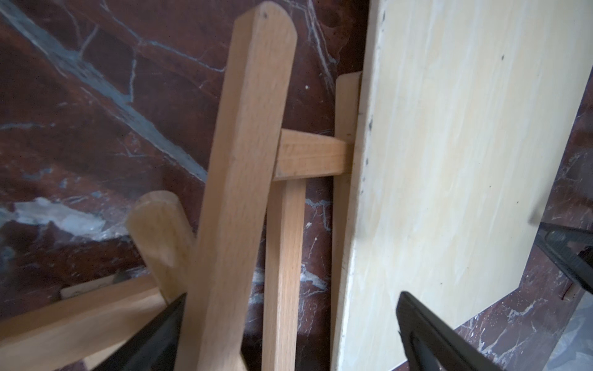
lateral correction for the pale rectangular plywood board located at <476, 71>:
Right
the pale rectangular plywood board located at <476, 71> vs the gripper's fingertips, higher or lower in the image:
Higher
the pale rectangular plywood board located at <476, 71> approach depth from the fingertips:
7.8 centimetres
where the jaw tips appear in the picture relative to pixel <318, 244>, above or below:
Below
